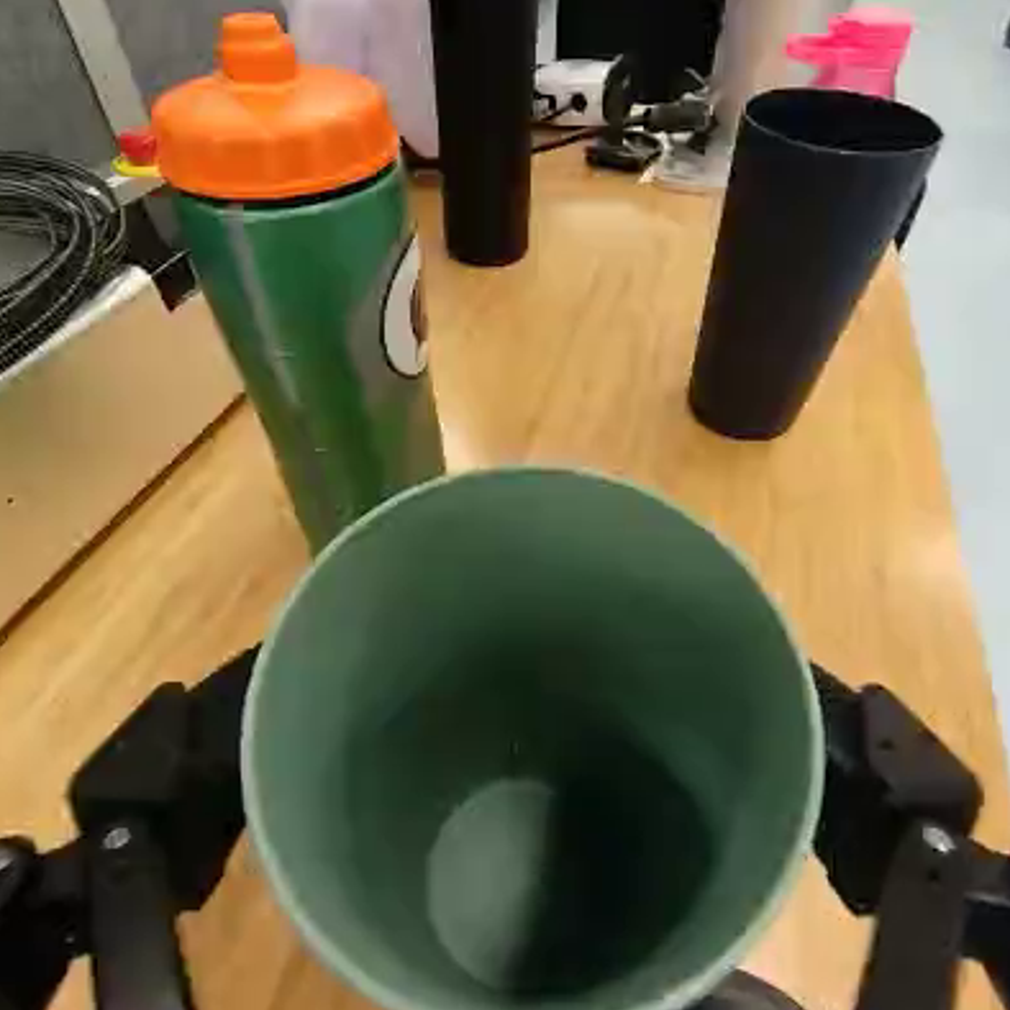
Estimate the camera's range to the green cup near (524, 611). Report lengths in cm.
approx. 15.6 cm
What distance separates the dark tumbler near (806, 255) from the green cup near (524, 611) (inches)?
approx. 9.0 in
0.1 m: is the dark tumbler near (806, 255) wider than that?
no
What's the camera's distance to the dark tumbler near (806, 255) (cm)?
approx. 28.0 cm
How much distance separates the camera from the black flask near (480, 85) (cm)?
approx. 41.5 cm
